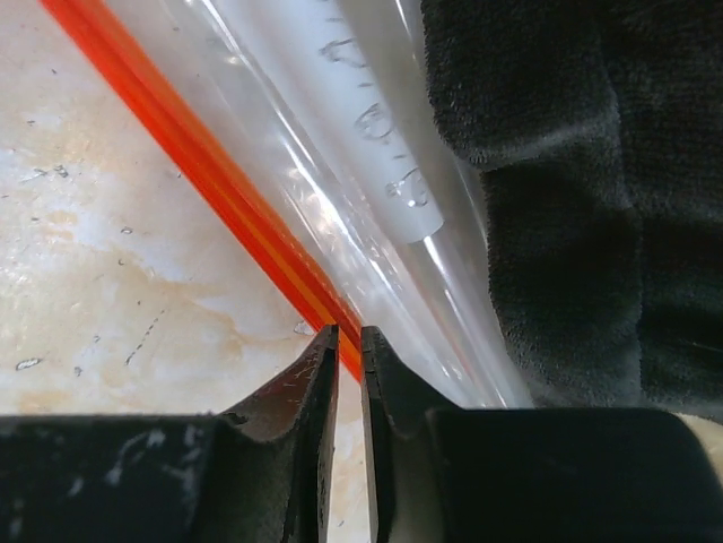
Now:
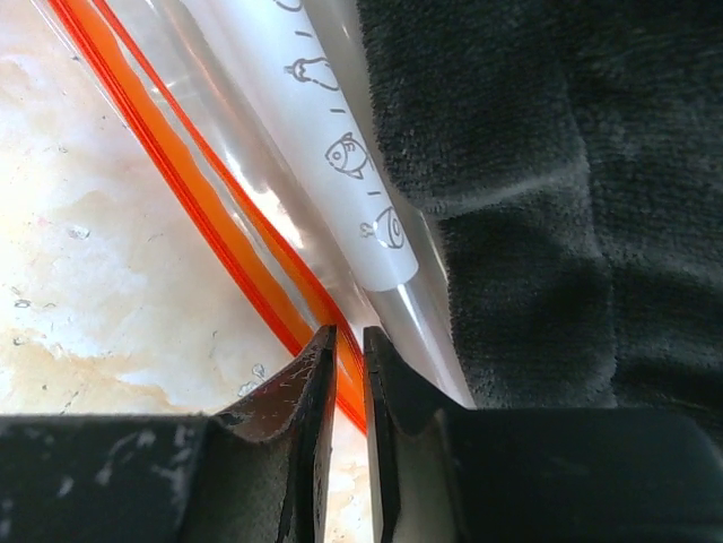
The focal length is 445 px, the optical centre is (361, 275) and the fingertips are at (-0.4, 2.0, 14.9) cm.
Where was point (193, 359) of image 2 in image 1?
[259, 292]
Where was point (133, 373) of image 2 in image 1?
[209, 299]
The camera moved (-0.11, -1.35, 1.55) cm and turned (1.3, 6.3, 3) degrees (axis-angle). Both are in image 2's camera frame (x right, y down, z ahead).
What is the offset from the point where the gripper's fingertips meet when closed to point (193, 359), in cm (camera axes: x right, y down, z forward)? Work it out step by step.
In image 1: (259, 292)
Lens distortion: small
Corrected for the turn = (259, 292) rotated by (-1.3, -6.3, -3) degrees = (207, 310)
Disparity in y = 310 − 359 = -49 px
Pixels from centre = 310 − 275 = 35 px
Depth = (focal length × move down − pixels from centre × move ahead) / disparity = (445 × (-1.35) − 35 × 1.55) / (-49) = (-600.75 − 54.25) / (-49) = -655 / (-49) = 13.4 cm
Right of the camera = (x − centre x) × depth / focal length = (193 − 361) × 13.4 / 445 = -5.1 cm
Down from the camera = (y − centre y) × depth / focal length = (359 − 275) × 13.4 / 445 = 2.5 cm
Offset = (right, down, depth) − fingertips = (-5.1, 2.5, 13.4) − (-0.4, 2.0, 14.9) = (-4.7, 0.5, -1.5) cm
If I closed now, would that point be between the fingertips? maybe
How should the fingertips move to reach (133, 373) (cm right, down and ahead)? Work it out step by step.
In image 1: (209, 299)
Lens distortion: small
Corrected for the turn = (209, 299) rotated by (-1.3, -6.3, -3) degrees = (154, 320)
Disparity in y = 320 − 373 = -53 px
Pixels from centre = 320 − 275 = 45 px
Depth = (focal length × move down − pixels from centre × move ahead) / disparity = (445 × (-1.35) − 45 × 1.55) / (-53) = (-600.75 − 69.75) / (-53) = -670.5 / (-53) = 12.7 cm
Right of the camera = (x − centre x) × depth / focal length = (133 − 361) × 12.7 / 445 = -6.5 cm
Down from the camera = (y − centre y) × depth / focal length = (373 − 275) × 12.7 / 445 = 2.8 cm
Offset = (right, down, depth) − fingertips = (-6.5, 2.8, 12.7) − (-0.4, 2.0, 14.9) = (-6.1, 0.8, -2.2) cm
If I closed now, would that point be between the fingertips? no
